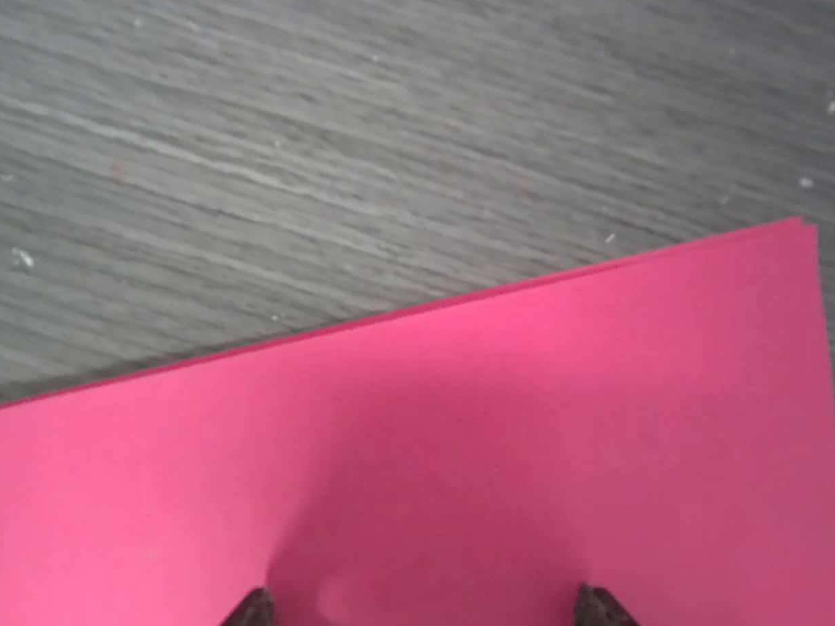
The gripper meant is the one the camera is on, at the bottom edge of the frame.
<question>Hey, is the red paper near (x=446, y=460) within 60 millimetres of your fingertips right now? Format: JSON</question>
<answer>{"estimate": true}</answer>
